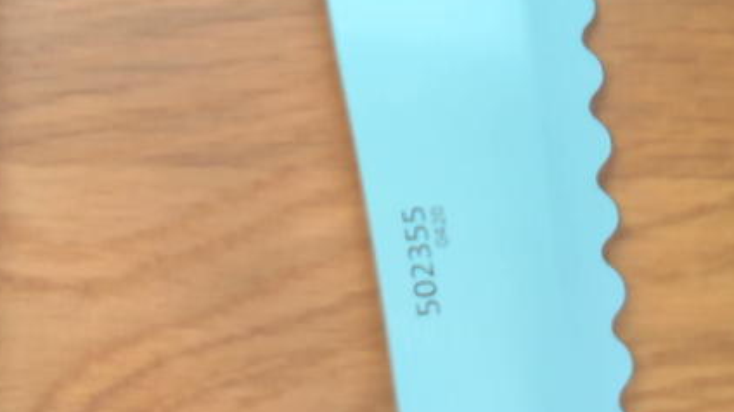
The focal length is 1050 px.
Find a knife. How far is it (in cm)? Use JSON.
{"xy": [461, 11], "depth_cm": 15.4}
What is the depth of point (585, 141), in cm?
15.4
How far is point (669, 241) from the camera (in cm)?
15.4
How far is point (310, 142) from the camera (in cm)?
15.8
